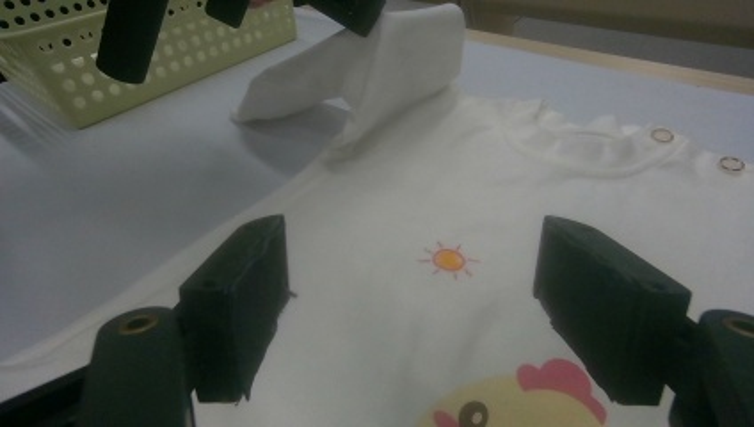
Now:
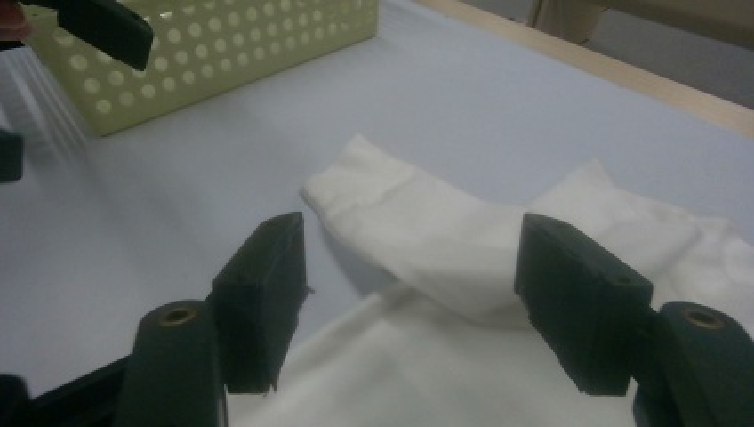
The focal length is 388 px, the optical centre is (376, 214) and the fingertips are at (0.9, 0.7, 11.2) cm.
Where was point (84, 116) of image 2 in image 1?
[64, 111]
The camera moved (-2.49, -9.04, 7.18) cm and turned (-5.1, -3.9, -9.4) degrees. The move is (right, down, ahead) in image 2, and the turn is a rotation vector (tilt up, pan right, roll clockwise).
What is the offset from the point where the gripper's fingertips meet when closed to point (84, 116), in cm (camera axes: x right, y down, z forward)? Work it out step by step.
Match in image 1: (64, 111)
Lens distortion: small
With the camera's turn undone = (64, 111) rotated by (5.1, 3.9, 9.4) degrees = (119, 32)
Disparity in y = 32 − 116 = -84 px
Pixels from centre = 32 − 214 = -182 px
Depth = (focal length × move down − pixels from centre × move ahead) / disparity = (388 × (-9.04) − (-182) × 7.18) / (-84) = (-3507.52 − (-1306.76)) / (-84) = -2200.76 / (-84) = 26.2 cm
Right of the camera ≈ -20.0 cm
Down from the camera ≈ -6.7 cm
Offset = (right, down, depth) − fingertips = (-20.0, -6.7, 26.2) − (0.9, 0.7, 11.2) = (-20.9, -7.4, 15.0) cm
Would closing now pinch that exact spot? no
